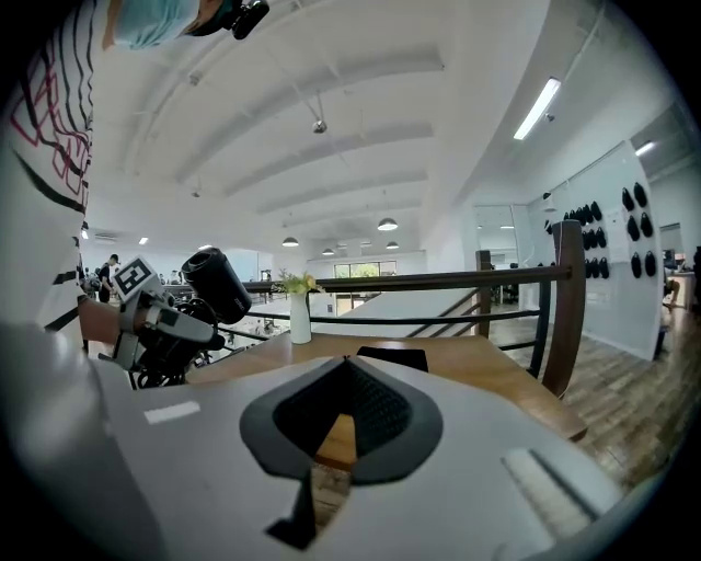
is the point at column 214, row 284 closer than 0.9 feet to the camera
Yes
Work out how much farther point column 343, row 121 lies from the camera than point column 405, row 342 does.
5.4 feet
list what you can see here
A wooden table, a white vase with flowers, a dark cylindrical object, a black-and-white square marker, a railing, ceiling lights, dark items hanging on a wall, and a few people.
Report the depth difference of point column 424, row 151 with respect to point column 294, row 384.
9.3 feet
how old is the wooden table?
Can't tell the table's age from a photo.
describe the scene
It's a wide fisheye view of a bright indoor space with a high white ceiling, seen from above a wooden table next to a railing. A white vase of flowers stands on the table, with a dark cylindrical object and a black-and-white square marker to its left. Rows of dark items hang on a white wall to the right.
